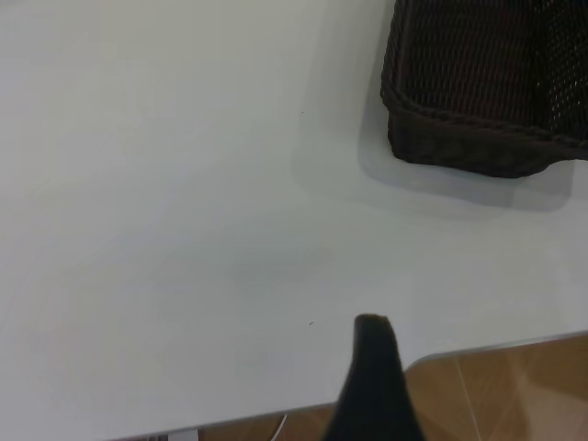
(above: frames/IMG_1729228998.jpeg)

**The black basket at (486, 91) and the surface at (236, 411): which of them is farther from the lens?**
black basket at (486, 91)

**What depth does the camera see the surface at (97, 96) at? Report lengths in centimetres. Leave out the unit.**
58.3

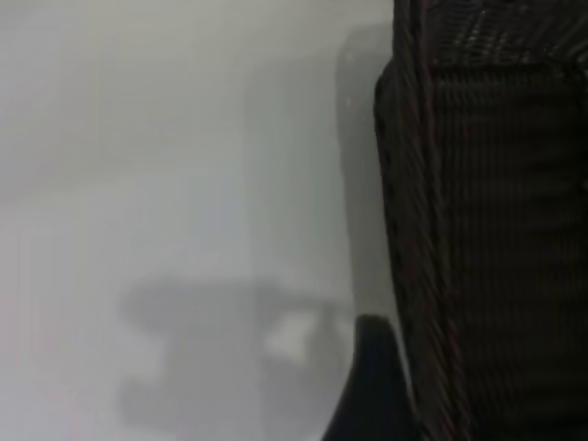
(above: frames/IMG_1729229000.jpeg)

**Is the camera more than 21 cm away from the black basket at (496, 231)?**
Yes.

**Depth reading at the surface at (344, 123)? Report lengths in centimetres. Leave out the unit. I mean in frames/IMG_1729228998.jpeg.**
57.1

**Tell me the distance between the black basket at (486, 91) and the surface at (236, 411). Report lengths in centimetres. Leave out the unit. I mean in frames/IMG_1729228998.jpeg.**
37.9

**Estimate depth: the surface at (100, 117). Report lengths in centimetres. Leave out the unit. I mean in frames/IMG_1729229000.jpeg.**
37.8

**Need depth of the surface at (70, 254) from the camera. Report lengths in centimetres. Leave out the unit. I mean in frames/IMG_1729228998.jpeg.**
50.6

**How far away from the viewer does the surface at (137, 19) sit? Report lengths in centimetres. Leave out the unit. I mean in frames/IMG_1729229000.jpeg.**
39.7

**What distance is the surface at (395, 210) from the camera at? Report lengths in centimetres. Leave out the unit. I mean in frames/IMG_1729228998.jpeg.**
52.8

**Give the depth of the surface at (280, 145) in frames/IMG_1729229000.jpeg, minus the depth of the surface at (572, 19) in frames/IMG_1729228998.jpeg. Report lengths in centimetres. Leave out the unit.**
-14.2

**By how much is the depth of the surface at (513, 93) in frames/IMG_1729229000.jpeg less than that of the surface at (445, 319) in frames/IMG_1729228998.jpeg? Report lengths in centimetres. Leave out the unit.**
10.0

